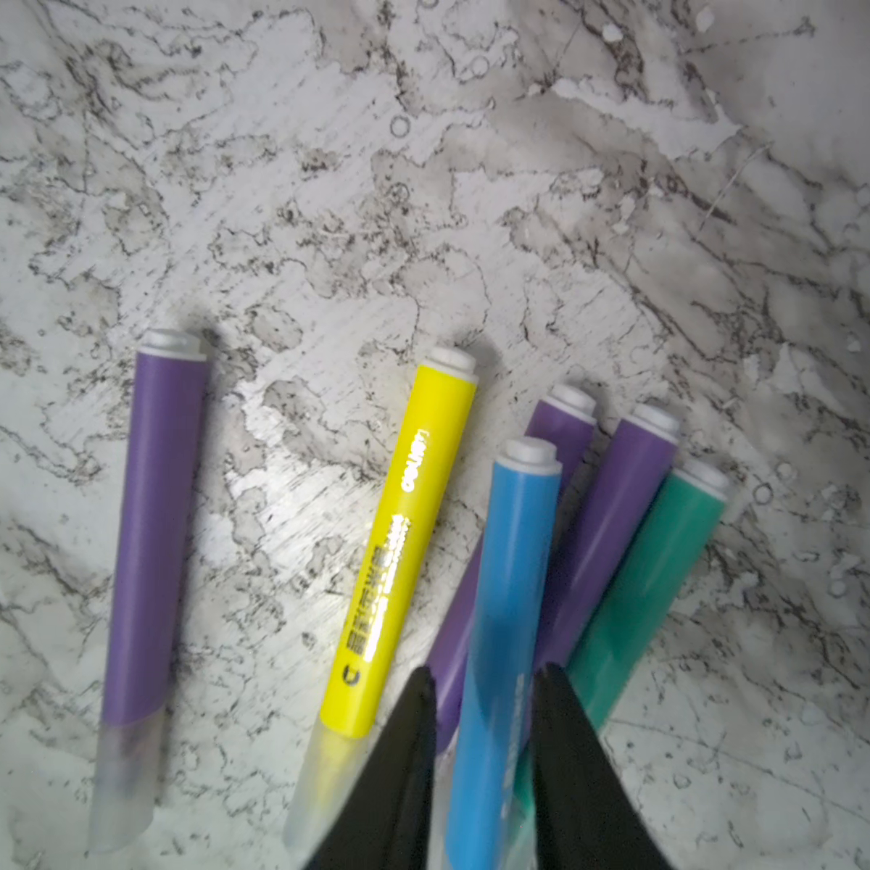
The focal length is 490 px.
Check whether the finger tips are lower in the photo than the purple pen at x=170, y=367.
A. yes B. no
A
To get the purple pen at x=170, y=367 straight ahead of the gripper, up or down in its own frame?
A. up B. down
A
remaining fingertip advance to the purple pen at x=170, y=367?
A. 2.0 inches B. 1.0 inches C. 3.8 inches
A
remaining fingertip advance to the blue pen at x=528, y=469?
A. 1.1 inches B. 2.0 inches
A
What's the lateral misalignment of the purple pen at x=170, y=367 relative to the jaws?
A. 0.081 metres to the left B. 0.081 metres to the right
A
